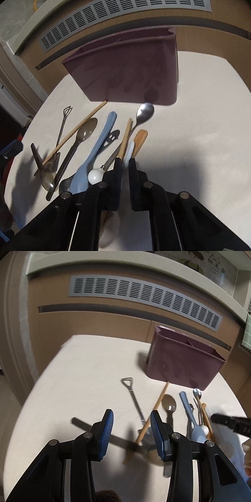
Question: Say the depth of pixel [223, 443]. Report lengths in centimetres. A rough figure will do.
Answer: 15 centimetres

Question: Is the brown panelled wall at [100, 324] nearer the camera than the long grey vent grille at [144, 296], or is it the reverse?
Answer: The long grey vent grille

Question: Depth estimate for the cream table at [84, 370], please. Report lengths in centimetres. A rough figure will do.
Answer: 25 centimetres

Question: Could you estimate how far pixel [107, 394] is from the camera? Report lengths in centimetres. A rough figure will do.
Answer: 22 centimetres

Question: Check: pixel [114, 292] nearer than 48 centimetres to camera?
Answer: Yes

Question: Pixel [128, 368] vs pixel [143, 336], which is nearer the lens?
Answer: Pixel [128, 368]

